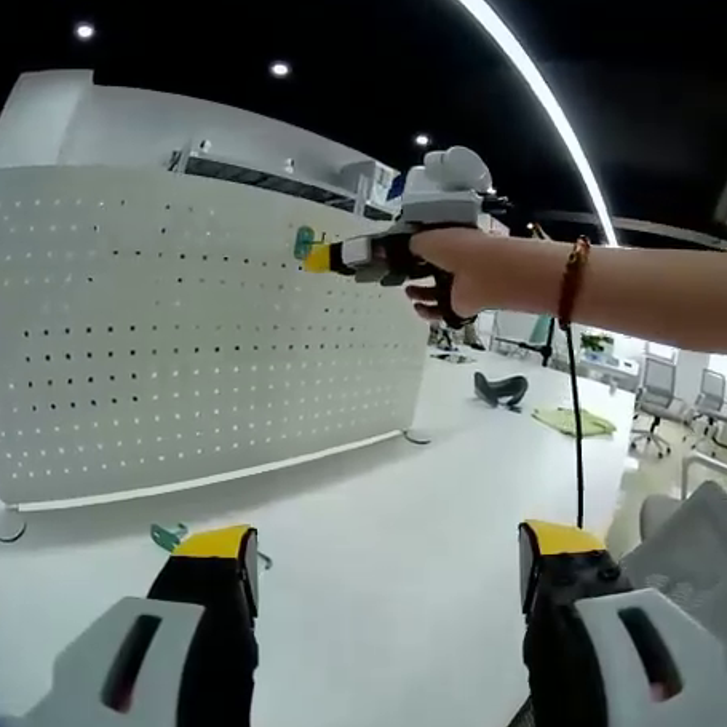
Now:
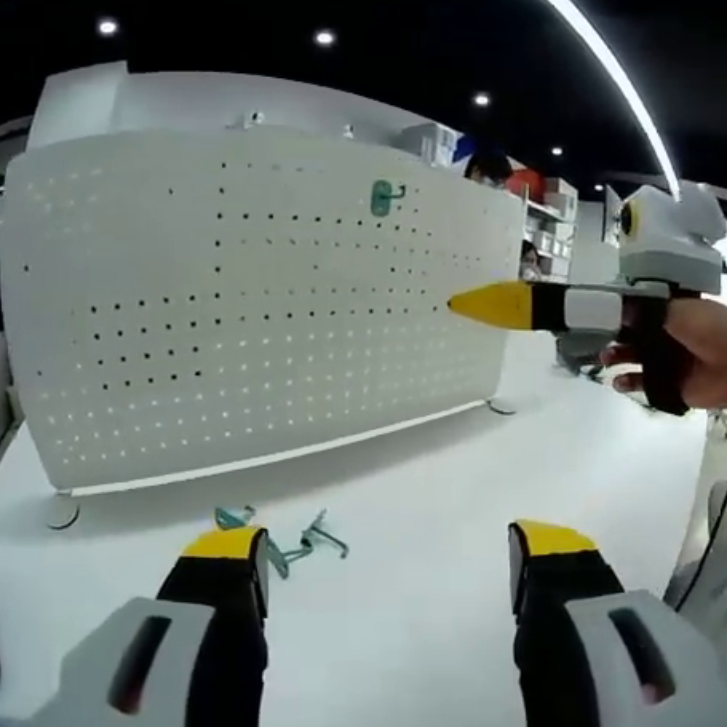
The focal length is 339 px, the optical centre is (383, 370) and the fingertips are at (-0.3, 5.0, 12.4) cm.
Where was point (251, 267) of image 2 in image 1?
[186, 302]
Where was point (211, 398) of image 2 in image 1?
[147, 423]
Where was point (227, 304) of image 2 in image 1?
[163, 335]
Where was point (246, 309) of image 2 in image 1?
[180, 341]
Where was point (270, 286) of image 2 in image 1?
[202, 321]
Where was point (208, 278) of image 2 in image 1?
[148, 311]
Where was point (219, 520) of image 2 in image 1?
[155, 535]
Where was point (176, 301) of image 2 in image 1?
[118, 330]
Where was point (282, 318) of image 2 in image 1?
[211, 351]
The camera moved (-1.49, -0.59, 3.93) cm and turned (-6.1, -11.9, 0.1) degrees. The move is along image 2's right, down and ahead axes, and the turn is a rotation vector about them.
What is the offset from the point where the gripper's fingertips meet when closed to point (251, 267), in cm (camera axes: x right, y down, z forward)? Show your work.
In image 1: (186, 302)
Lens distortion: too large to triangulate
Depth ≈ 30.5 cm
Right of the camera ≈ -13.0 cm
Down from the camera ≈ -10.1 cm
Offset = (right, down, depth) - fingertips = (-13.0, -10.1, 30.5) - (-0.3, 5.0, 12.4) = (-12.7, -15.1, 18.1) cm
Is that point where the fingertips would close? no
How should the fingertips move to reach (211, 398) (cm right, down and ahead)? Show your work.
In image 1: (147, 423)
Lens distortion: too large to triangulate
Depth ≈ 32.4 cm
Right of the camera ≈ -18.1 cm
Down from the camera ≈ 3.0 cm
Offset = (right, down, depth) - fingertips = (-18.1, 3.0, 32.4) - (-0.3, 5.0, 12.4) = (-17.8, -2.0, 20.0) cm
Is that point where the fingertips would close? no
